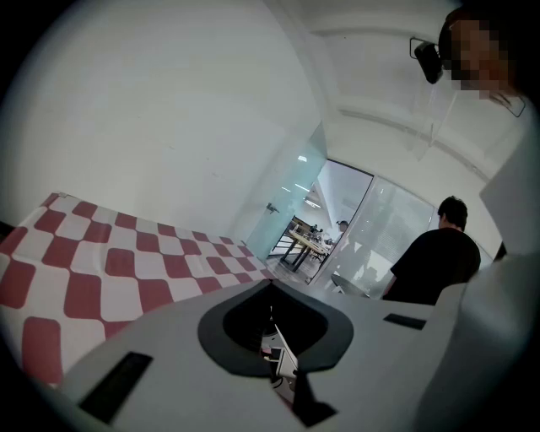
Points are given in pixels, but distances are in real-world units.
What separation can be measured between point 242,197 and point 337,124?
2473 millimetres

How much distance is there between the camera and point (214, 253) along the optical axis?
0.436m

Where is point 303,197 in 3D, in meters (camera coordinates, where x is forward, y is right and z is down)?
(2.127, 0.565, -0.322)

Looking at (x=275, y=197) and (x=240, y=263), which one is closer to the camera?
(x=240, y=263)

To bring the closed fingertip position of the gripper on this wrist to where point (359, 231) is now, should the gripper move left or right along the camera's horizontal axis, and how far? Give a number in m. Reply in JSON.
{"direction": "right", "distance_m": 1.327}

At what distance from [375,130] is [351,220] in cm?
182.6

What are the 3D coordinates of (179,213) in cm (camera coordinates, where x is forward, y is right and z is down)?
(89.0, -72.4, -2.9)

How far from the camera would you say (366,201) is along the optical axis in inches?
66.23

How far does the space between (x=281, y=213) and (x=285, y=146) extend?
91.9 cm

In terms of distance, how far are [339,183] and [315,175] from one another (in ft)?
1.770

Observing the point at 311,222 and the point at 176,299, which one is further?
the point at 311,222

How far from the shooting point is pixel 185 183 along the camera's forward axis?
82.8 centimetres

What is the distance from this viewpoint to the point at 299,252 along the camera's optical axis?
3.122 meters

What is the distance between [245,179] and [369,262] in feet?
6.614

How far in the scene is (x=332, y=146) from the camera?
6.803ft

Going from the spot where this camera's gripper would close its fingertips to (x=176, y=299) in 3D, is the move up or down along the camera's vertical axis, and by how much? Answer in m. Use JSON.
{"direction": "down", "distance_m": 0.115}

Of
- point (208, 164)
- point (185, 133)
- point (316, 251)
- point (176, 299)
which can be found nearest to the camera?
point (176, 299)

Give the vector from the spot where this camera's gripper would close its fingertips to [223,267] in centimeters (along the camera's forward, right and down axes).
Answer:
(28.5, -16.5, 11.5)

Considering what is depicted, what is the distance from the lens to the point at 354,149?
1.868m

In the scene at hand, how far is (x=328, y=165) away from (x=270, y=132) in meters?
1.577

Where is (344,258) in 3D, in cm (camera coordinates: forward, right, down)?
(170.4, 111.4, 63.1)

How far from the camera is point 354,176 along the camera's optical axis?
199.9 cm

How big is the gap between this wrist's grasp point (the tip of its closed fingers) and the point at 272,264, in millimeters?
2710

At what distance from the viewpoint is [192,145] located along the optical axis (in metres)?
0.736

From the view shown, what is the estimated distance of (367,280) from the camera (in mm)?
1493

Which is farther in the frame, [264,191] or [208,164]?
[264,191]

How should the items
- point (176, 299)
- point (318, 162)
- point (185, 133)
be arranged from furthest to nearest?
point (318, 162)
point (185, 133)
point (176, 299)
